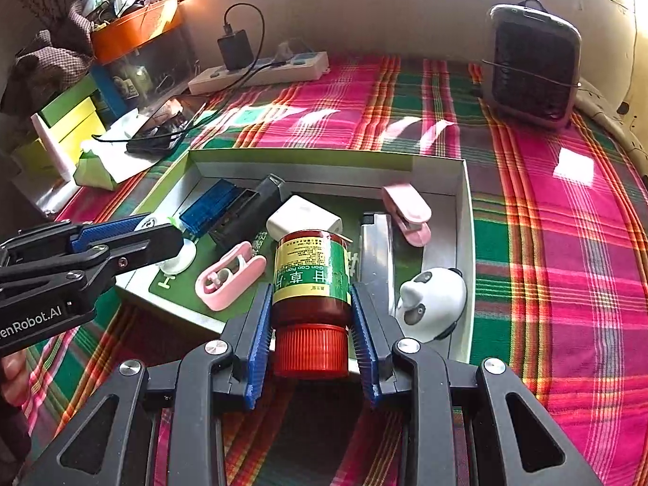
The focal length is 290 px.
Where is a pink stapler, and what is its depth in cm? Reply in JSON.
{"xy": [407, 209], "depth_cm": 17.3}
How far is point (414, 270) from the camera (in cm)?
17.1
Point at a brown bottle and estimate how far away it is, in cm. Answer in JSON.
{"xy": [311, 275], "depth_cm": 10.7}
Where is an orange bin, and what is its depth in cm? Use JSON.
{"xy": [135, 27], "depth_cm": 41.2}
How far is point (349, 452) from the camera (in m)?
0.110
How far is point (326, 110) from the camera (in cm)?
32.8
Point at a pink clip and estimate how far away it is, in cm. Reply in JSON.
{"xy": [229, 275], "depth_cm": 17.9}
